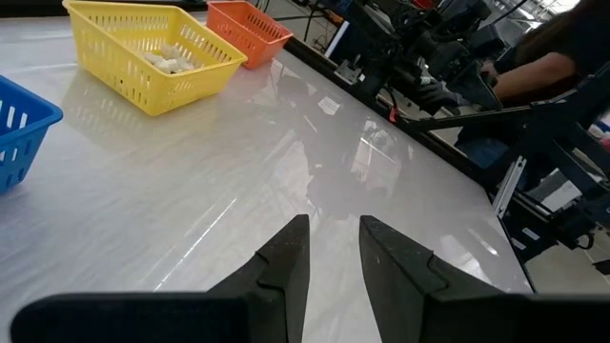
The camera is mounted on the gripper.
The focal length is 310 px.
### how much do we translate the arm in the plane normal to the approach direction to target the blue basket near <29, 113>
[1] 170 mm left, then 28 mm up
[2] 170 mm left, then 28 mm down
[3] 170 mm right, then 28 mm up
[4] 170 mm right, then 28 mm down
[1]

### how much do we translate the arm in the plane normal to the approach direction to target the orange basket near <254, 36>
[1] 92 mm right, then 93 mm down
[2] 92 mm left, then 93 mm up
[3] 92 mm right, then 93 mm up
[4] 92 mm left, then 93 mm down
[2]

### Along the approach vector, what's the offset from the TCP to the blue basket near <29, 113>?
[1] 55 mm
[2] 79 mm
[3] 160 mm
[4] 112 mm
[2]

### How far away along the pointing direction is the orange basket near <254, 36> from the gripper fingertips?
[1] 210 mm
[2] 414 mm
[2]

